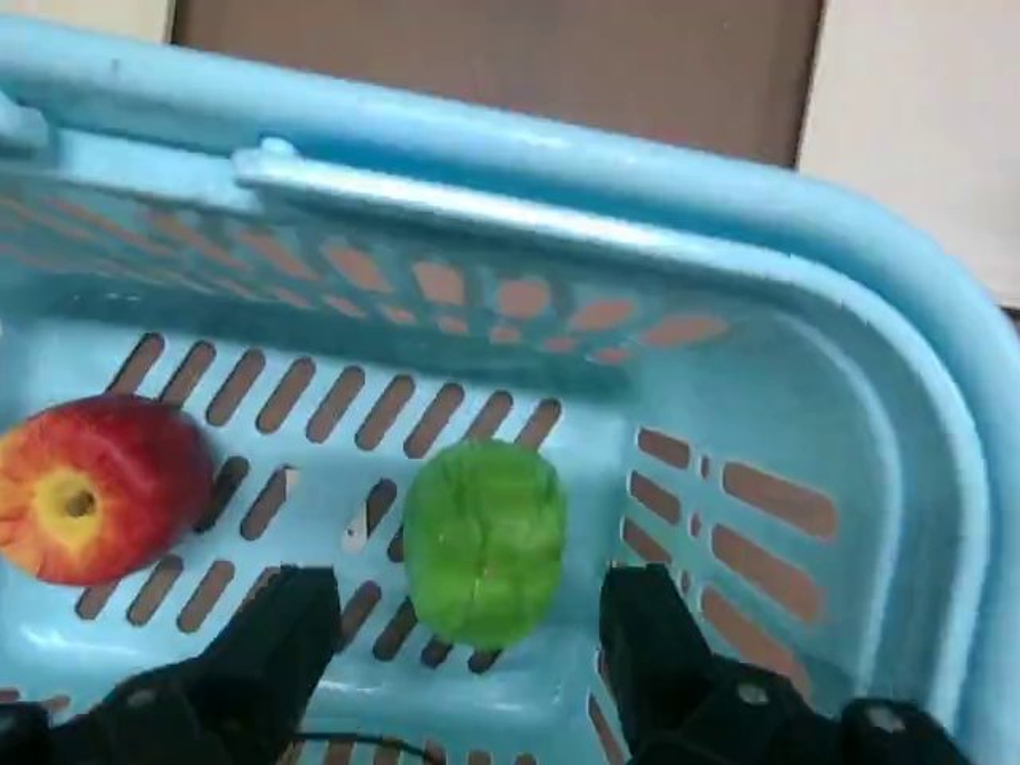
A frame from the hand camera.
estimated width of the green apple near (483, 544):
2.4 inches
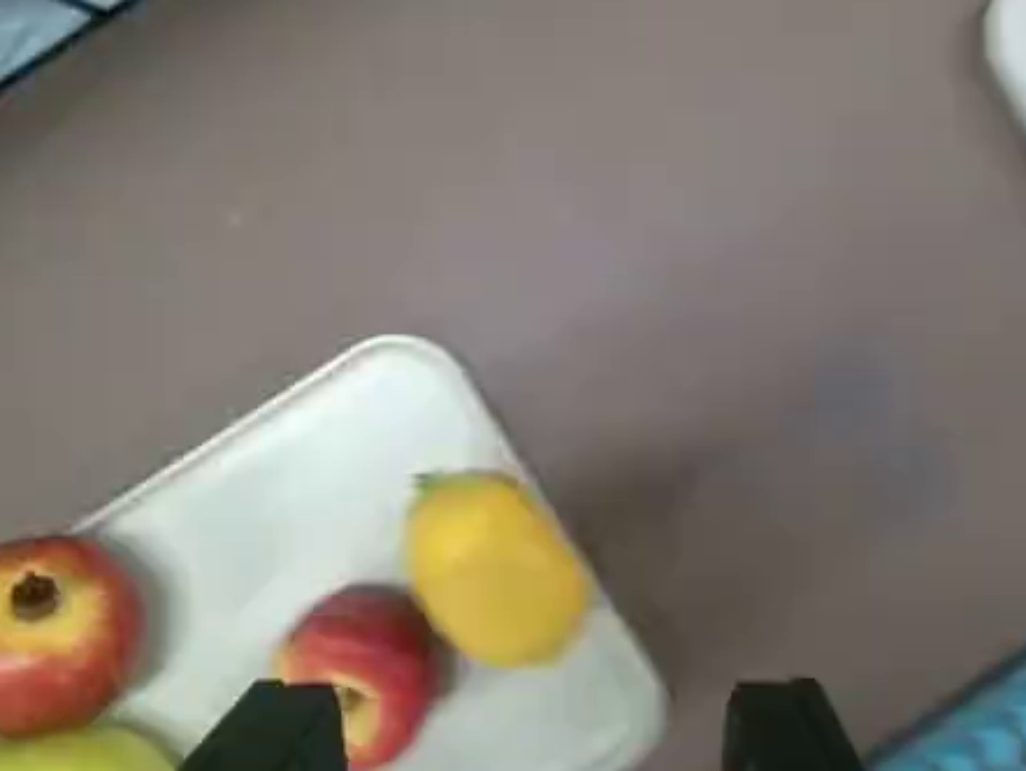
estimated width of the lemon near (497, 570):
2.7 inches
